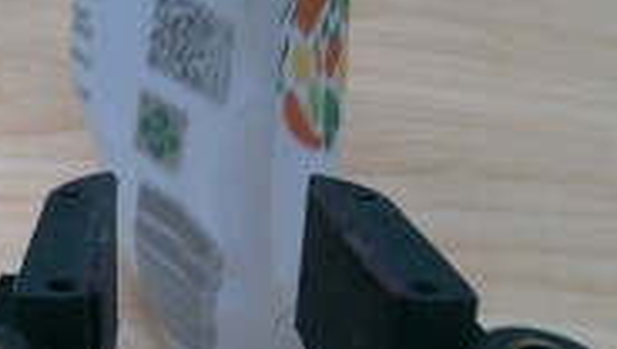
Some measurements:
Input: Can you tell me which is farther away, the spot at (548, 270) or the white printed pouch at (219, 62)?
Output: the spot at (548, 270)
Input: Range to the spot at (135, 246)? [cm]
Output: ~14.2 centimeters
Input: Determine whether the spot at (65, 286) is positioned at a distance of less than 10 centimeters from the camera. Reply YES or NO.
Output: YES
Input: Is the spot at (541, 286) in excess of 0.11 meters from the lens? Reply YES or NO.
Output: YES
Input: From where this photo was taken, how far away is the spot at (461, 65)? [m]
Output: ~0.283 meters
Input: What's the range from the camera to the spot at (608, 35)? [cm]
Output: ~31.4 centimeters
